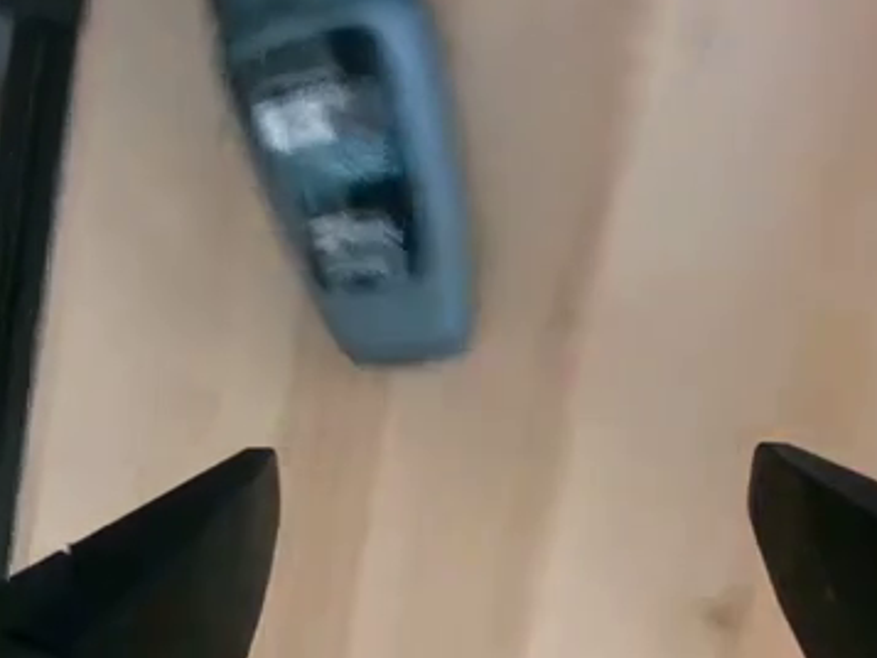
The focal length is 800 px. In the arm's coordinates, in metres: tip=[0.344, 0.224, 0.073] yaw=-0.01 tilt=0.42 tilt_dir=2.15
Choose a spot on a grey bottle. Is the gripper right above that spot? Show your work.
Grey bottle: pixel (340, 138)
Spot straight below the gripper: (581, 433)
Offset right in the image ~ -0.046 m
Offset up in the image ~ 0.062 m
Image right, in the arm's axes = (cos(yaw), sin(yaw)) = (cos(-0.01), sin(-0.01)) = (1.000, -0.010)
Image up, in the arm's axes = (-sin(yaw), cos(yaw)) = (0.010, 1.000)
Move = offset right * image right + offset up * image up = -0.046 * (1.000, -0.010) + 0.062 * (0.010, 1.000) = (-0.045, 0.062) m
Goal = tip + move = (0.344, 0.224) + (-0.045, 0.062) = (0.299, 0.286) m
Distance to move = sqrt((-0.045)**2 + 0.062**2) = 0.077 m
Lined up (within 0.02 m)? 0.077 >= 0.02, so no
